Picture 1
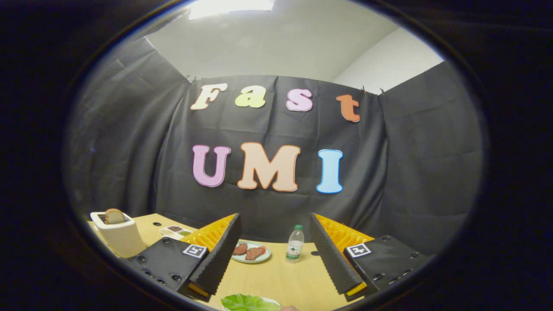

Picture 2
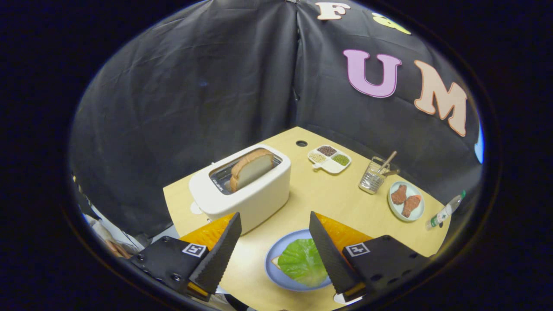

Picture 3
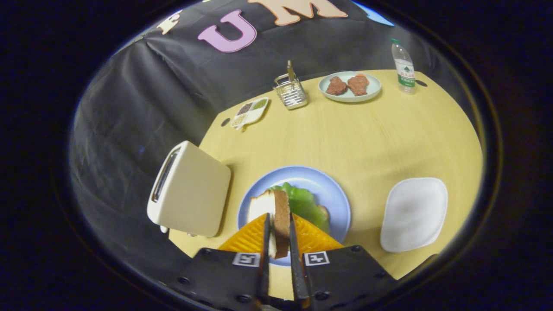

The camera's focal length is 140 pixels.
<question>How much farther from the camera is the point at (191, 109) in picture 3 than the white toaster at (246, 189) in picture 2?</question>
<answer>528 millimetres</answer>
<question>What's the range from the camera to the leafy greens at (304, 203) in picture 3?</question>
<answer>202 millimetres</answer>
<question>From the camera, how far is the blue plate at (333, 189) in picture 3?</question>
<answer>223 millimetres</answer>
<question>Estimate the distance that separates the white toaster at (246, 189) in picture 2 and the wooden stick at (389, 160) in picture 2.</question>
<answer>478 millimetres</answer>
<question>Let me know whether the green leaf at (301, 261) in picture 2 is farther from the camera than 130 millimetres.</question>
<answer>yes</answer>
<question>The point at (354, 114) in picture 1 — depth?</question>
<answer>953 millimetres</answer>
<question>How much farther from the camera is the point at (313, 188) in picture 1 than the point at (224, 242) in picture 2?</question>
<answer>783 millimetres</answer>
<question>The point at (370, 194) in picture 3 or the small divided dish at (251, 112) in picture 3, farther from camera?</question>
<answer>the small divided dish at (251, 112) in picture 3</answer>
